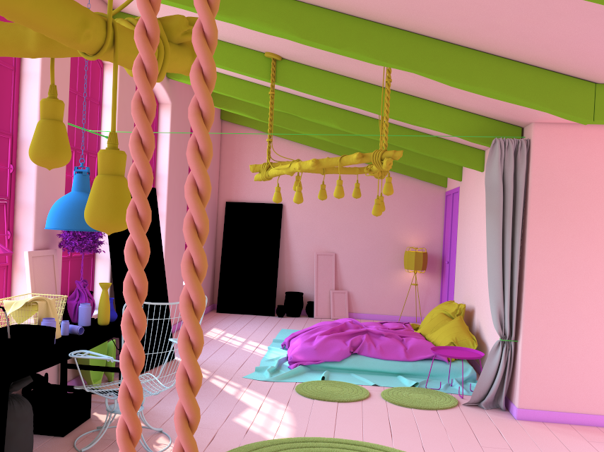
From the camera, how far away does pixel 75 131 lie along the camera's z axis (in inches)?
261

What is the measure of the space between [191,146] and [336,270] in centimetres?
1215

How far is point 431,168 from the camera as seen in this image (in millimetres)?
10415

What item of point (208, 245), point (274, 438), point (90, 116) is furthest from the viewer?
point (208, 245)

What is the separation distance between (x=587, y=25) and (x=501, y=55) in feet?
3.13

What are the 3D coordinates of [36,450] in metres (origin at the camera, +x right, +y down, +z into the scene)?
(-2.02, 1.72, 4.69)

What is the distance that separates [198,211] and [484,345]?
809 cm

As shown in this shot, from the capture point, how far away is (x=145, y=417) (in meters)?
5.62

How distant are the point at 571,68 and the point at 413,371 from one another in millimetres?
4418

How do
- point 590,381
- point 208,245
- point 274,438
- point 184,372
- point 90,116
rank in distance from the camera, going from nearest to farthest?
point 184,372 → point 274,438 → point 590,381 → point 90,116 → point 208,245

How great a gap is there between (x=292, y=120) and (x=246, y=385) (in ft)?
16.9

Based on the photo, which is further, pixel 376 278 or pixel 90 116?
pixel 376 278

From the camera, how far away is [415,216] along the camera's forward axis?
12285 millimetres

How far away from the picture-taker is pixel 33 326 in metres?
4.59

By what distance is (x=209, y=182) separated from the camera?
328 millimetres

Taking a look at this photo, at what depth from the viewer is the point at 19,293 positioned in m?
5.49

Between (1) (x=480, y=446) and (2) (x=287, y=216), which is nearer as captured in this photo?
(1) (x=480, y=446)

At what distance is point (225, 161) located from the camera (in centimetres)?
1262

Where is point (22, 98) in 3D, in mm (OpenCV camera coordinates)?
(-2475, -1135, 5482)

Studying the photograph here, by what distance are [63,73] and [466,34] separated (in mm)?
3714

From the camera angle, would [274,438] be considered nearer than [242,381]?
Yes

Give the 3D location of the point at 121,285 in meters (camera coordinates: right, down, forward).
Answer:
(-2.05, 0.68, 7.02)

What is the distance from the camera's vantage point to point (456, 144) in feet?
28.2
